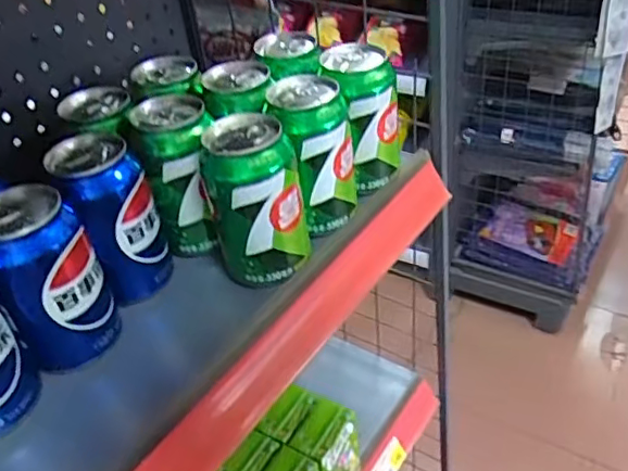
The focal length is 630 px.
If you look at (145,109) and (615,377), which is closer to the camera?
(145,109)

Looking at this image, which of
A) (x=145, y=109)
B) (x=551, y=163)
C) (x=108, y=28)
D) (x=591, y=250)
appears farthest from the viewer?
(x=591, y=250)

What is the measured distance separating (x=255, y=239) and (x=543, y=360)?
1689 mm

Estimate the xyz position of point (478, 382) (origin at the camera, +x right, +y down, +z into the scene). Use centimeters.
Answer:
(48.7, 43.6, 185.7)

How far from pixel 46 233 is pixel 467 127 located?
135.5 centimetres

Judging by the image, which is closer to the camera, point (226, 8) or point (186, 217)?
point (186, 217)

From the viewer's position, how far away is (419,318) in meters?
0.753

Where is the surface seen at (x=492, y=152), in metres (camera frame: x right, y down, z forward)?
(0.445, -0.207, 1.562)

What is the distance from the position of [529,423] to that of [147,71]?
5.413ft

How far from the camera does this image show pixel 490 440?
1.779 metres

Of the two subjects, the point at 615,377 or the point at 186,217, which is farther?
the point at 615,377

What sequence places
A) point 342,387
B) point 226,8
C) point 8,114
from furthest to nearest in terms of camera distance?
1. point 342,387
2. point 226,8
3. point 8,114

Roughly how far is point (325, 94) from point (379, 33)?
114.6cm

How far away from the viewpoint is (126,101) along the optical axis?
482 mm

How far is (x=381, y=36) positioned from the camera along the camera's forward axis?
1.508 meters

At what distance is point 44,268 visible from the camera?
0.377 m

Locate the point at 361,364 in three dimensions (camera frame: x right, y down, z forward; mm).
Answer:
(62, 169, 829)

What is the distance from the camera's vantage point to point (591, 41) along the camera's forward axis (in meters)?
1.333

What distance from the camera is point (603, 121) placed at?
1.370m

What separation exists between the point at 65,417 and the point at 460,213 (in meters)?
1.441

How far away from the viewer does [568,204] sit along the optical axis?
2.031 metres

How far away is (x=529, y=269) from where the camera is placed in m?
1.720

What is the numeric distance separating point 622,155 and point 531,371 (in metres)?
0.892
